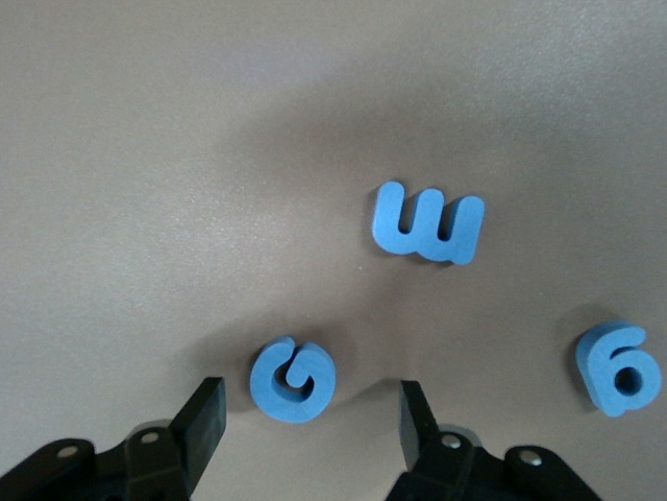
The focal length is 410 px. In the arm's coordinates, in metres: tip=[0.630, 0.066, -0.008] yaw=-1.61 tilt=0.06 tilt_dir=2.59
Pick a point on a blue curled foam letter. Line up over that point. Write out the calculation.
Blue curled foam letter: at (311, 371)
Going straight down, the gripper lands at: (311, 407)
Error right in the picture ≈ 0.001 m
Error up in the picture ≈ 0.021 m
Picture right, in the arm's axes = (cos(yaw), sin(yaw)) = (cos(-1.61), sin(-1.61)) = (-0.039, -0.999)
Picture up, in the arm's axes = (-sin(yaw), cos(yaw)) = (0.999, -0.039)
Move = error right · picture right + error up · picture up = 0.001 · (-0.039, -0.999) + 0.021 · (0.999, -0.039) = (0.021, -0.002) m
Target = tip + move = (0.630, 0.066) + (0.021, -0.002) = (0.651, 0.064) m
Length of the move = √(0.021² + (-0.002)²) = 0.021 m
Lined up to begin with (within 0.02 m)? 0.021 ≥ 0.02, so no
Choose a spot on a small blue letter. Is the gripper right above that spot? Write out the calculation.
Small blue letter: at (621, 376)
Going straight down, the gripper lands at: (311, 407)
Error right in the picture ≈ 0.121 m
Error up in the picture ≈ 0.015 m
Picture right, in the arm's axes = (cos(yaw), sin(yaw)) = (cos(-1.61), sin(-1.61)) = (-0.039, -0.999)
Picture up, in the arm's axes = (-sin(yaw), cos(yaw)) = (0.999, -0.039)
Move = error right · picture right + error up · picture up = 0.121 · (-0.039, -0.999) + 0.015 · (0.999, -0.039) = (0.010, -0.121) m
Target = tip + move = (0.630, 0.066) + (0.010, -0.121) = (0.640, -0.055) m
Length of the move = √(0.010² + (-0.121)²) = 0.121 m
Lined up (within 0.02 m)? 0.121 ≥ 0.02, so no
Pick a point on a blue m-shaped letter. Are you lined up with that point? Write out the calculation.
Blue m-shaped letter: at (422, 240)
Going straight down, the gripper lands at: (311, 407)
Error right in the picture ≈ 0.042 m
Error up in the picture ≈ 0.070 m
Picture right, in the arm's axes = (cos(yaw), sin(yaw)) = (cos(-1.61), sin(-1.61)) = (-0.039, -0.999)
Picture up, in the arm's axes = (-sin(yaw), cos(yaw)) = (0.999, -0.039)
Move = error right · picture right + error up · picture up = 0.042 · (-0.039, -0.999) + 0.070 · (0.999, -0.039) = (0.068, -0.045) m
Target = tip + move = (0.630, 0.066) + (0.068, -0.045) = (0.698, 0.021) m
Length of the move = √(0.068² + (-0.045)²) = 0.082 m
Lined up (within 0.02 m)? 0.082 ≥ 0.02, so no
